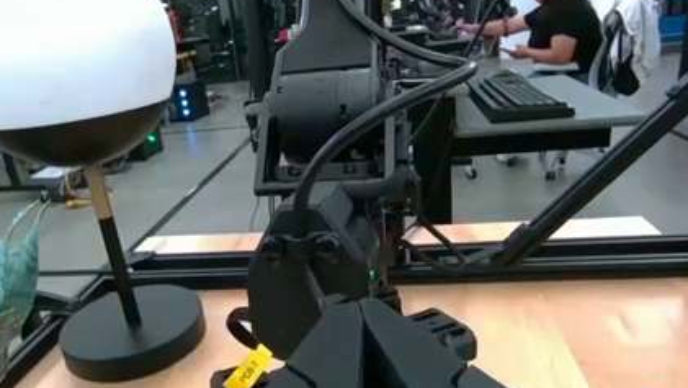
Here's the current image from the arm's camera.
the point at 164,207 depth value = 360 centimetres
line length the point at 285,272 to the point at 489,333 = 35 centimetres
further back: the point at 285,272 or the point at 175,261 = the point at 175,261
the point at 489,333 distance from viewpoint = 53 centimetres
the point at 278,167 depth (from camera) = 31 centimetres
